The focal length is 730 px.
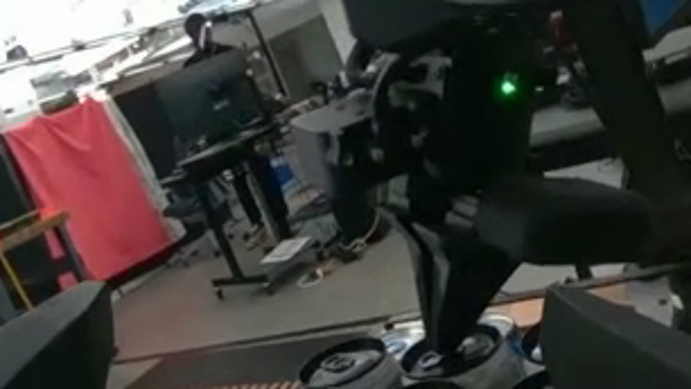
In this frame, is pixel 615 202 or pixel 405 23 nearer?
pixel 405 23

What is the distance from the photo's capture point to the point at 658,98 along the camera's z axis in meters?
0.61

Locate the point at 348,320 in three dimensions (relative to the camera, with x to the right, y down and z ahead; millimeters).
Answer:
(4, 611, 3608)

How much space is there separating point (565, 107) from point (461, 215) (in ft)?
2.96

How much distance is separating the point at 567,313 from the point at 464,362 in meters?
0.28

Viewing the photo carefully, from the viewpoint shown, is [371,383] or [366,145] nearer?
[366,145]

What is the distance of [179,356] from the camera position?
13.253 feet

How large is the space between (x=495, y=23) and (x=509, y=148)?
5.6cm

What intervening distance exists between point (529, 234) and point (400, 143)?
69mm

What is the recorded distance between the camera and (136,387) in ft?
12.54

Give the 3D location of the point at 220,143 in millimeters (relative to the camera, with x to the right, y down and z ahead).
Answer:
(-793, -318, 4520)

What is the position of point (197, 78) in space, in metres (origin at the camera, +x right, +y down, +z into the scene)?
(-0.925, -0.721, 4.459)

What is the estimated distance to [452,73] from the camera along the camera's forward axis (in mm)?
325

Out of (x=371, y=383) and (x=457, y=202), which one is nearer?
(x=457, y=202)

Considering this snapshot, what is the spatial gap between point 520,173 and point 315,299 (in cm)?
381.3

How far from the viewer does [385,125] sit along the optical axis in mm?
312

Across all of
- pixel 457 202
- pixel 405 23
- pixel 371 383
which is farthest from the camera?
pixel 371 383

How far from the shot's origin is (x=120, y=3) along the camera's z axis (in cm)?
520.8

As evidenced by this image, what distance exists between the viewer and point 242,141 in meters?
4.52

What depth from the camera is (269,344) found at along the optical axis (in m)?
3.71

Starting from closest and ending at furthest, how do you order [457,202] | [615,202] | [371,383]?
[615,202], [457,202], [371,383]

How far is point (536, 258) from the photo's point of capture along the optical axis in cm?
28.1

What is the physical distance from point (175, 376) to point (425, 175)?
3700 mm
